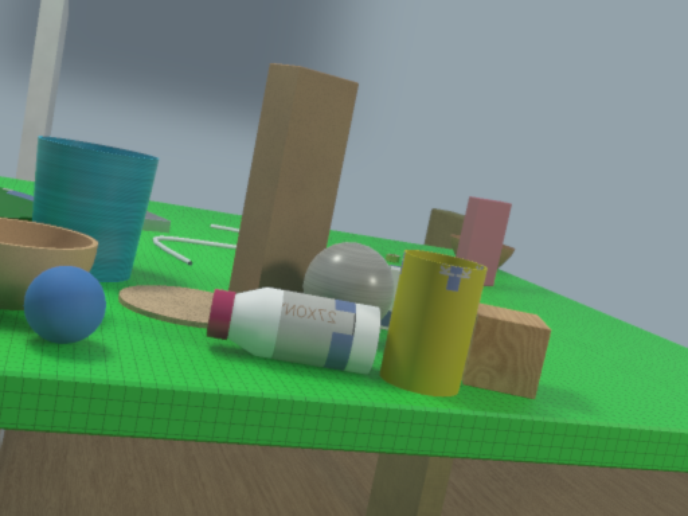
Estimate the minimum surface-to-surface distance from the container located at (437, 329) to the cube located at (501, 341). 0.3 inches
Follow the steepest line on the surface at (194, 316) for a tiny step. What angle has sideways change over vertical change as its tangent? 88°
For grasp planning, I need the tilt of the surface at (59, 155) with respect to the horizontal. 87°
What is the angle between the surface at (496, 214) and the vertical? 0°
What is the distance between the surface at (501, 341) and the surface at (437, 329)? 2.5 inches
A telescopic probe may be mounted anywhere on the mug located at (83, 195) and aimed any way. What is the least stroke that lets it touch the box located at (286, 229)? 2.8 inches
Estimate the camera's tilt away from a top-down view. 82°
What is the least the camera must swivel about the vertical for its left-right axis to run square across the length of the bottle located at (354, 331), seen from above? 83°
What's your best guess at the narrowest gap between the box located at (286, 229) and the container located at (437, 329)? 5.5 inches
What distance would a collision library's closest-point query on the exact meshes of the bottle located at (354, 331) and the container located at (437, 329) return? 0.4 inches
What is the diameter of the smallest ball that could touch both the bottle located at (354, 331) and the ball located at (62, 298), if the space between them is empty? 2.4 inches
